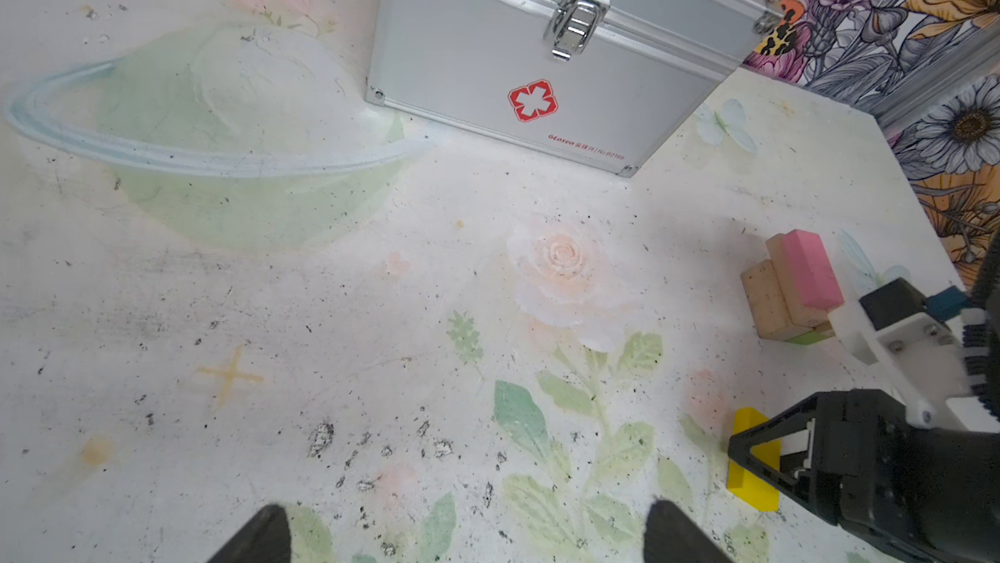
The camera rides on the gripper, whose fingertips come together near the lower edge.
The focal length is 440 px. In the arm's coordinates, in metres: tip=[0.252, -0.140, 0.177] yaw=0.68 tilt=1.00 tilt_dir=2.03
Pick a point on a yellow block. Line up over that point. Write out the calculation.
Yellow block: pixel (744, 483)
Spot straight below the gripper: (366, 537)
Offset right in the picture ~ 0.256 m
Offset up in the picture ~ 0.028 m
Picture right, in the arm's axes = (cos(yaw), sin(yaw)) = (cos(0.68), sin(0.68)) = (0.778, 0.629)
Picture up, in the arm's axes = (-sin(yaw), cos(yaw)) = (-0.629, 0.778)
Move = offset right * picture right + offset up * picture up = 0.256 * (0.778, 0.629) + 0.028 * (-0.629, 0.778) = (0.182, 0.183) m
Goal = tip + move = (0.252, -0.140) + (0.182, 0.183) = (0.434, 0.043) m
Length of the move = sqrt(0.182**2 + 0.183**2) = 0.258 m
Lined up before the move (within 0.02 m)? 0.258 >= 0.02, so no
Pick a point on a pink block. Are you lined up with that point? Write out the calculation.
Pink block: pixel (819, 290)
Spot straight below the gripper: (366, 537)
Offset right in the picture ~ 0.328 m
Offset up in the picture ~ 0.156 m
Picture right, in the arm's axes = (cos(yaw), sin(yaw)) = (cos(0.68), sin(0.68)) = (0.778, 0.629)
Picture up, in the arm's axes = (-sin(yaw), cos(yaw)) = (-0.629, 0.778)
Move = offset right * picture right + offset up * picture up = 0.328 * (0.778, 0.629) + 0.156 * (-0.629, 0.778) = (0.157, 0.328) m
Goal = tip + move = (0.252, -0.140) + (0.157, 0.328) = (0.409, 0.188) m
Length of the move = sqrt(0.157**2 + 0.328**2) = 0.364 m
Lined up (within 0.02 m)? 0.364 >= 0.02, so no
